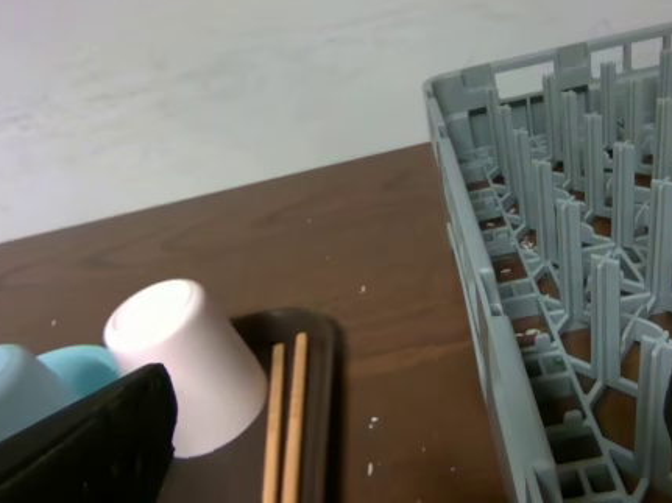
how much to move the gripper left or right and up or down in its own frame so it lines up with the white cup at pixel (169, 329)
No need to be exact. Left: 13 cm; down: 9 cm
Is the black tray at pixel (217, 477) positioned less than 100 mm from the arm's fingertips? No
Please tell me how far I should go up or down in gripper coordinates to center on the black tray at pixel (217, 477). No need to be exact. Down: 17 cm
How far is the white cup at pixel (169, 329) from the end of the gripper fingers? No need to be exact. 21 cm
